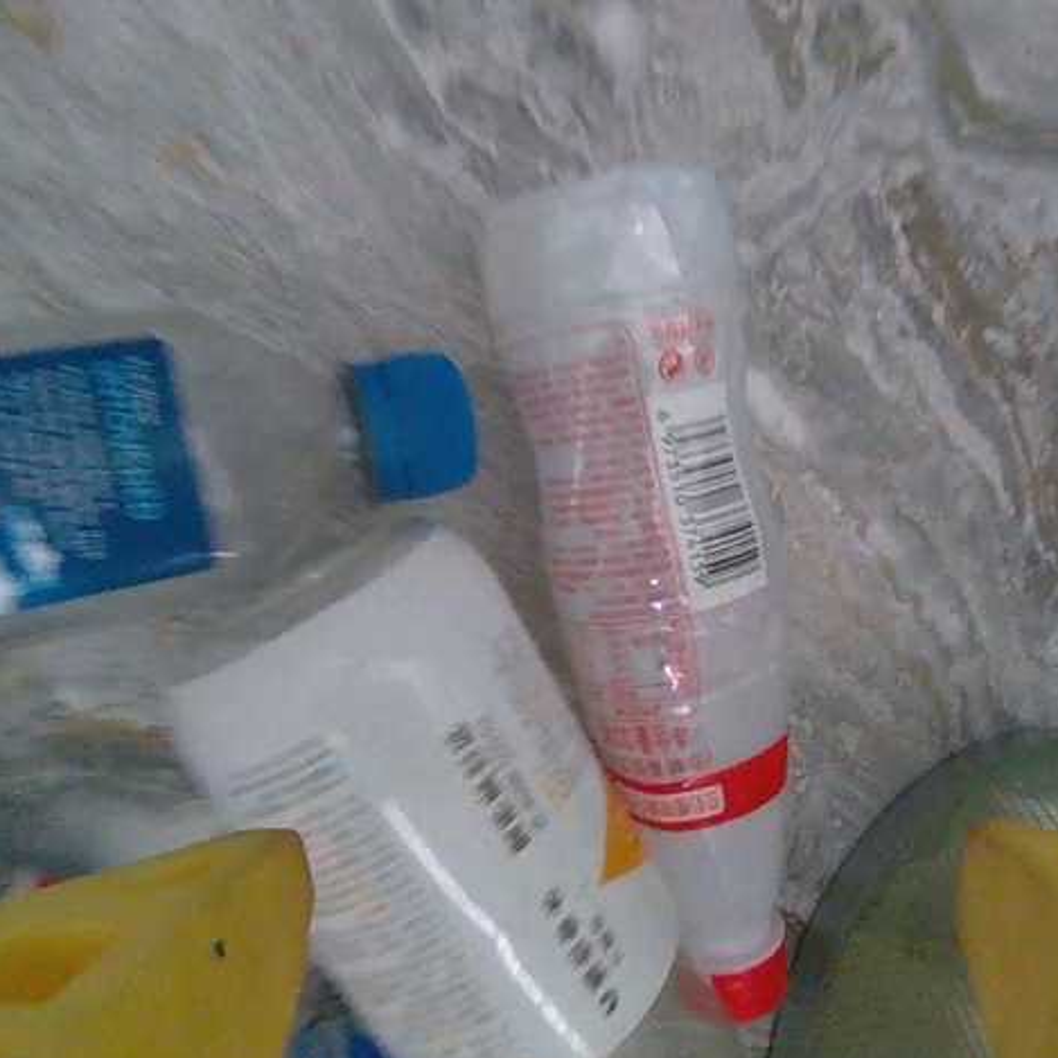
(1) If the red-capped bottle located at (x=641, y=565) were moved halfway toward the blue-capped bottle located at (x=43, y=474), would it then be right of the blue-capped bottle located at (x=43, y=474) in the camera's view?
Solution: yes
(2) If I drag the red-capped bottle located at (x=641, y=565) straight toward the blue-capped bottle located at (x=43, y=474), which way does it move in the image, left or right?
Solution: left
